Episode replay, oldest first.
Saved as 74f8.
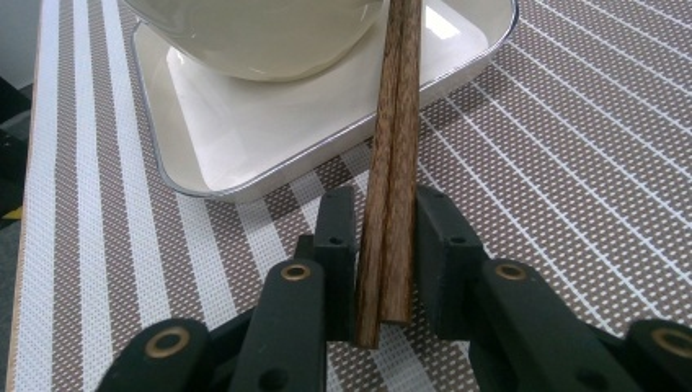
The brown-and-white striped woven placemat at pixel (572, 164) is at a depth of 11.7 centimetres.
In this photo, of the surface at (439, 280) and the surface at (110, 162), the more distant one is the surface at (110, 162).
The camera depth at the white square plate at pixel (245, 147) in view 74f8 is 15.0 centimetres.
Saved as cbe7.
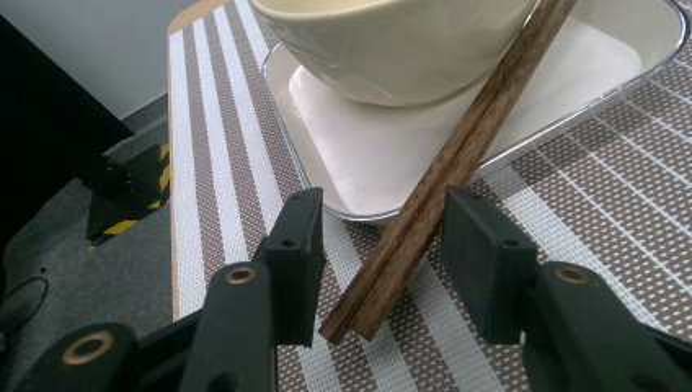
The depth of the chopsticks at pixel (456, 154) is 11.0 centimetres.
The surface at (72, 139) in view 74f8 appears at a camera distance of 18.5 centimetres.
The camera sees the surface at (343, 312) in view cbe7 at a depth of 9.1 centimetres.
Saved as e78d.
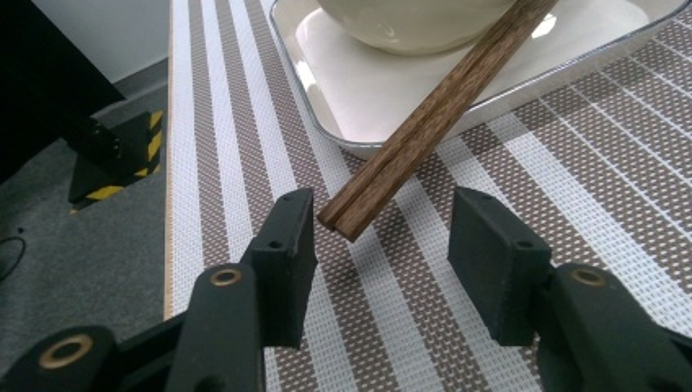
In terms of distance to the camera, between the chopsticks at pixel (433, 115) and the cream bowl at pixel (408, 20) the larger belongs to the cream bowl.
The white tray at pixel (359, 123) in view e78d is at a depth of 15.5 centimetres.
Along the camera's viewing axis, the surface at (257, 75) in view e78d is 20.3 centimetres out.
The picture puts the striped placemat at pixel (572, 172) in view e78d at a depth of 11.9 centimetres.
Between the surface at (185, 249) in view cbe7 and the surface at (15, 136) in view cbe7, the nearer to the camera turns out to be the surface at (185, 249) in view cbe7.
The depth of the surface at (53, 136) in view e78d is 118.8 centimetres.
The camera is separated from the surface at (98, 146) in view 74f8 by 17.7 centimetres.
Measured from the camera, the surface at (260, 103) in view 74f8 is 16.1 centimetres away.
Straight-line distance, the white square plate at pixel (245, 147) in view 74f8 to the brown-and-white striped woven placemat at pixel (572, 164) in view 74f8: 12.3 centimetres.
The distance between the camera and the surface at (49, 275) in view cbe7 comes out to 118.4 centimetres.
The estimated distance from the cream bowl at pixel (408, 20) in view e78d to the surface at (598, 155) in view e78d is 8.4 centimetres.
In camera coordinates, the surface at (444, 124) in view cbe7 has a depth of 15.5 centimetres.
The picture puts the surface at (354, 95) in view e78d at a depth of 16.6 centimetres.
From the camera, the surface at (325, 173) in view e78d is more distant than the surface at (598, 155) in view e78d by 2.9 centimetres.
